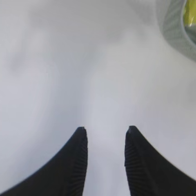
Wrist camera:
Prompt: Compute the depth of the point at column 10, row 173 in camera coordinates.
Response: 30.6 centimetres

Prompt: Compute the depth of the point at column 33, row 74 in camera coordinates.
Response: 28.5 centimetres

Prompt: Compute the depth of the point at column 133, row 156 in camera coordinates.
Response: 9.5 centimetres

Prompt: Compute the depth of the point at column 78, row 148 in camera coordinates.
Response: 9.1 centimetres

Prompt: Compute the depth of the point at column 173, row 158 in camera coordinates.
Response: 31.2 centimetres

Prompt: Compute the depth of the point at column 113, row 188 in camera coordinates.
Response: 31.6 centimetres

